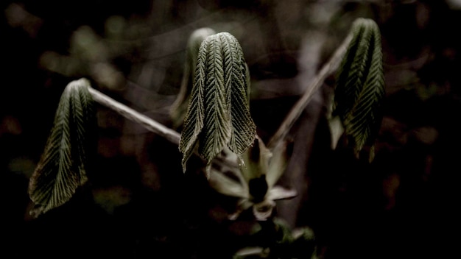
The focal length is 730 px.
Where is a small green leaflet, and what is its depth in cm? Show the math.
Location: (219, 101)
Edges: (208, 171), (226, 32)
Apparent span = sqrt((226 - 208)^2 + (171 - 32)^2) = 140 px
Real span ≈ 6.6 cm
Depth = focal length * real span / apparent span = 730 * 6.6 / 140 = 34.4 cm
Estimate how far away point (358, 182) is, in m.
0.544
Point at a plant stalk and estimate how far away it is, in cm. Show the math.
Location: (308, 93)
Edges: (269, 148), (351, 35)
Apparent span = sqrt((351 - 269)^2 + (148 - 35)^2) = 140 px
Real span ≈ 8.1 cm
Depth = focal length * real span / apparent span = 730 * 8.1 / 140 = 42.2 cm
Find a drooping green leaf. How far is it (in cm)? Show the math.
Location: (360, 84)
Edges: (357, 155), (364, 18)
Apparent span = sqrt((364 - 357)^2 + (155 - 18)^2) = 137 px
Real span ≈ 7.3 cm
Depth = focal length * real span / apparent span = 730 * 7.3 / 137 = 38.9 cm
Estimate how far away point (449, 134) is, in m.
0.545
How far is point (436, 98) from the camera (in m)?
0.556
